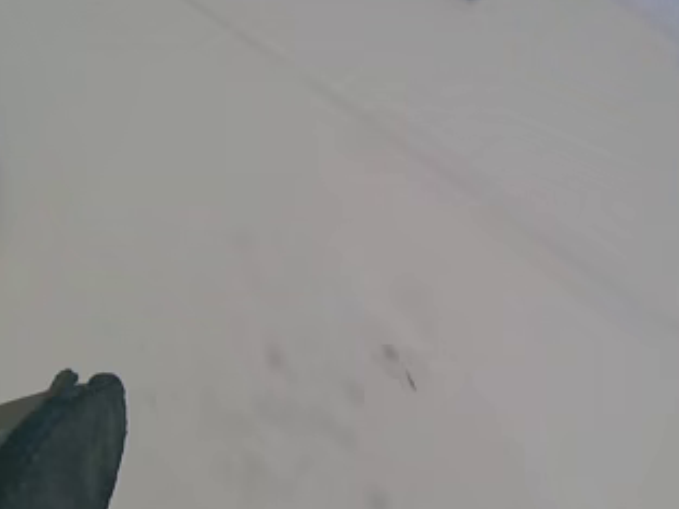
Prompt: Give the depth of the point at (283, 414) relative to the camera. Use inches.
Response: Maybe 9.1 in.

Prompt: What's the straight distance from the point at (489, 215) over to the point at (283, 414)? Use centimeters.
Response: Estimated: 15.8 cm.

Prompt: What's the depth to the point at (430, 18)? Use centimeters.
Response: Around 46.4 cm.

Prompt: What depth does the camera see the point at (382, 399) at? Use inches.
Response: I'd say 10.0 in.

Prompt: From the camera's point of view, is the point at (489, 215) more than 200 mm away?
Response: yep

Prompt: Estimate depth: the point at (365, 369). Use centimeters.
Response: 25.9 cm.

